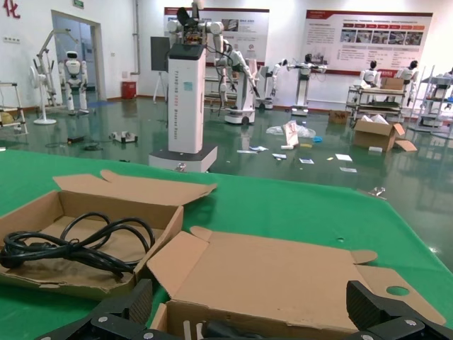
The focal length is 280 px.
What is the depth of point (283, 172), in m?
3.220
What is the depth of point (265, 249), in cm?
45.6
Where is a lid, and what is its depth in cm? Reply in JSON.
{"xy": [136, 189], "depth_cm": 62.7}
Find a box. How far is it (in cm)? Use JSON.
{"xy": [118, 196], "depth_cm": 52.5}
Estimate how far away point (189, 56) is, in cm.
245.2
